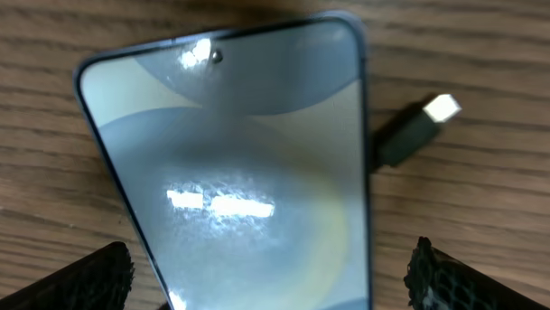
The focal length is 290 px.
**Which lies at a shorter distance from the camera: point (x=304, y=90) or point (x=406, y=177)?**
Point (x=304, y=90)

**How much distance separates the camera from point (x=191, y=264)?**
100 mm

**Tell me if point (x=186, y=88) is beyond 120 mm from the camera. Return a boolean.**
False

